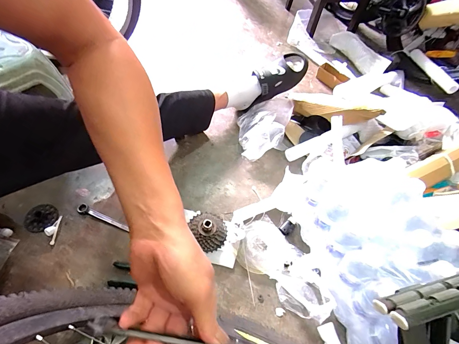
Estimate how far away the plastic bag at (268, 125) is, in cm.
85.7
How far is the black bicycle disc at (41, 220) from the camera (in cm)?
66.1
